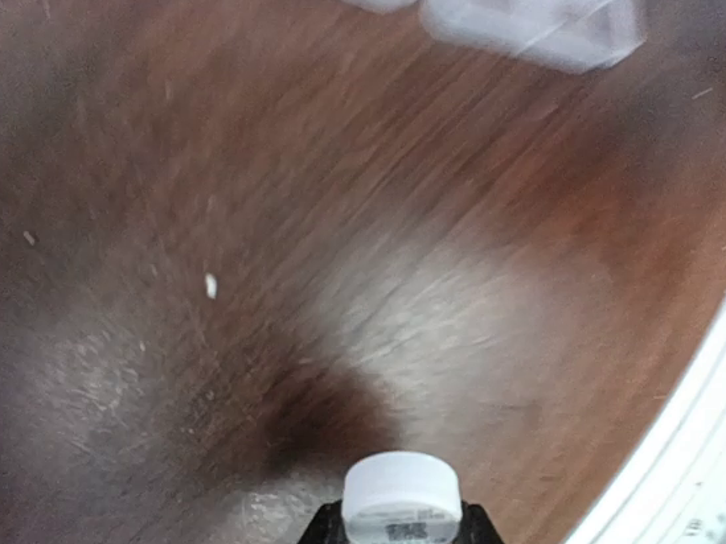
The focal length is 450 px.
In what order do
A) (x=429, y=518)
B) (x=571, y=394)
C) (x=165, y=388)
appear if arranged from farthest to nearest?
(x=571, y=394), (x=165, y=388), (x=429, y=518)

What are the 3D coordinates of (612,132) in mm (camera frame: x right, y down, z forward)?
(82, -48, 127)

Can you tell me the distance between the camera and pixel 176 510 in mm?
105

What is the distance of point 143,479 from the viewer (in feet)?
0.338

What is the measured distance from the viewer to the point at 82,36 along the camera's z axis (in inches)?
3.61

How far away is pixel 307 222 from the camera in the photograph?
0.109 meters

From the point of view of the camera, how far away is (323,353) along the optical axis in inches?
4.40

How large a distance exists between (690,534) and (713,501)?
0.021 metres

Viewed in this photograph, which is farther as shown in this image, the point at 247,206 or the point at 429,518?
the point at 247,206

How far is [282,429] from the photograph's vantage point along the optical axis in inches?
4.36

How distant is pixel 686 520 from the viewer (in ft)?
0.503

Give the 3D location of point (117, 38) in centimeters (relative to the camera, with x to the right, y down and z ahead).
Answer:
(-6.5, -6.1, 9.4)

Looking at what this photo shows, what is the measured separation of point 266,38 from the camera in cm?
10.3

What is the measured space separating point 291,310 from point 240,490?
2.07 inches

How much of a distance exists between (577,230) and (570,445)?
0.073 m

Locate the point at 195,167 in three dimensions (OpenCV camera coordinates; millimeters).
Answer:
(-41, -26, 102)

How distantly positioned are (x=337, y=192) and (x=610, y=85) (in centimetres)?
10.1

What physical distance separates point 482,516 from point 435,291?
5.9 cm

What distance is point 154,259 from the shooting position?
101mm

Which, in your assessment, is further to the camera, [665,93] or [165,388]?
[665,93]

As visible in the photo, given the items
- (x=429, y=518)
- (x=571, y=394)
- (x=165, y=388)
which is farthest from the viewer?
(x=571, y=394)

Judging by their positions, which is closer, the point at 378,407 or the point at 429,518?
the point at 429,518

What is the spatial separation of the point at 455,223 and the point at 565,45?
0.067 m
